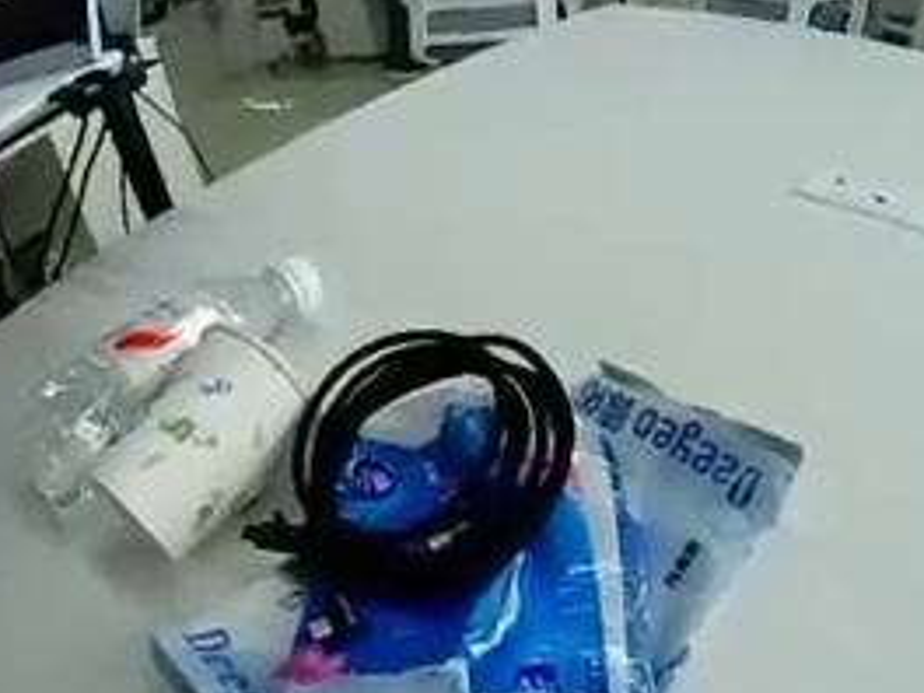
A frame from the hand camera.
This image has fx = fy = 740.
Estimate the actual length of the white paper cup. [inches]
3.3 inches.
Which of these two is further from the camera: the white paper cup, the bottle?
The bottle.
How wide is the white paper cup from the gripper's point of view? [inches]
2.1 inches.
